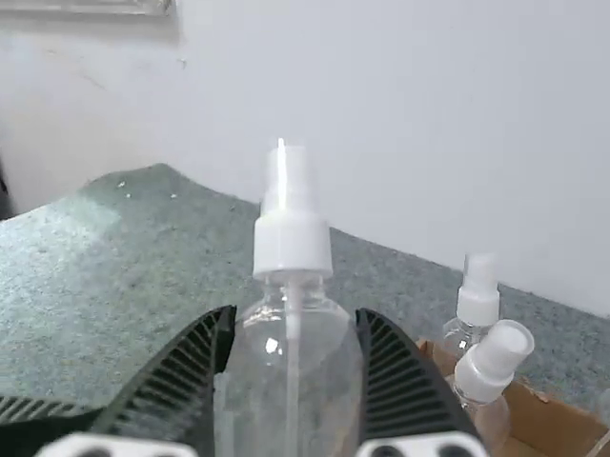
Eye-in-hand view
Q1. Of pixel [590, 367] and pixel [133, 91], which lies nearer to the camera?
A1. pixel [590, 367]

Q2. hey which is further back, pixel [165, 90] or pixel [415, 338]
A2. pixel [165, 90]

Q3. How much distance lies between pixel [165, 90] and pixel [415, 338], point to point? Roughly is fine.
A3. 49 cm

